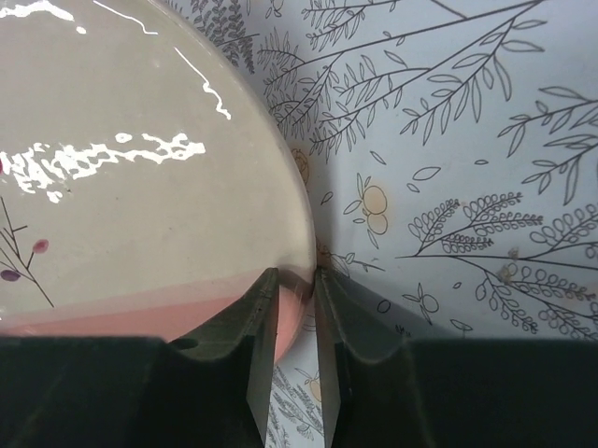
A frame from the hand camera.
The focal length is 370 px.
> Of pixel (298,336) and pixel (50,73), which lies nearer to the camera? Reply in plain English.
In this photo, of pixel (298,336) and pixel (50,73), the one closer to the camera is pixel (50,73).
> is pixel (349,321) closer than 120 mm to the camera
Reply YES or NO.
YES
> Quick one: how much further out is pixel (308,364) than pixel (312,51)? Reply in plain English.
In this image, pixel (308,364) is behind pixel (312,51) by roughly 50 mm.
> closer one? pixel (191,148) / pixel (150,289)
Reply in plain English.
Of pixel (191,148) and pixel (150,289), the one in front from the camera's view is pixel (191,148).
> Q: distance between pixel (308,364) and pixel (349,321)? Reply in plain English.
The distance separating pixel (308,364) and pixel (349,321) is roughly 101 mm.
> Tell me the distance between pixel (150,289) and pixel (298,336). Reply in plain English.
The distance from pixel (150,289) to pixel (298,336) is 74 mm.
